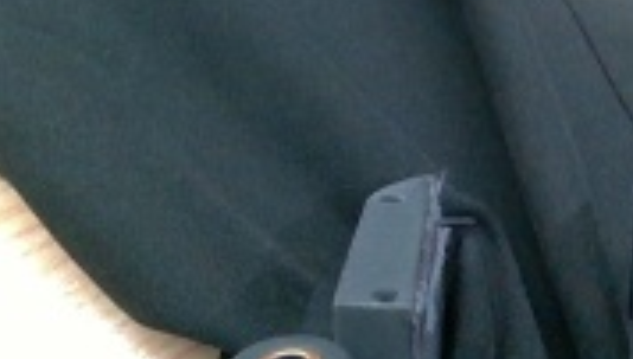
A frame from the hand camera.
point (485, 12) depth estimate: 13.8 centimetres
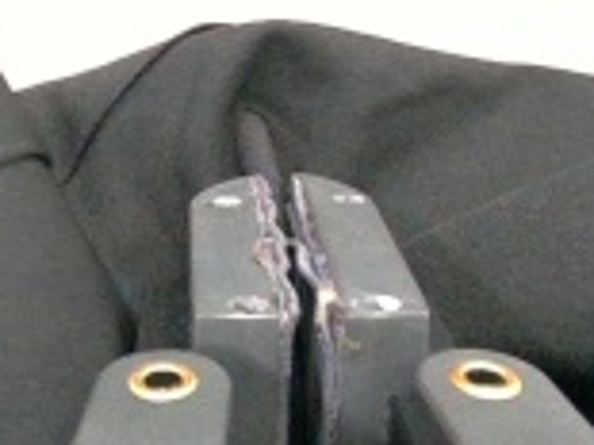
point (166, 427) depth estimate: 6.4 centimetres
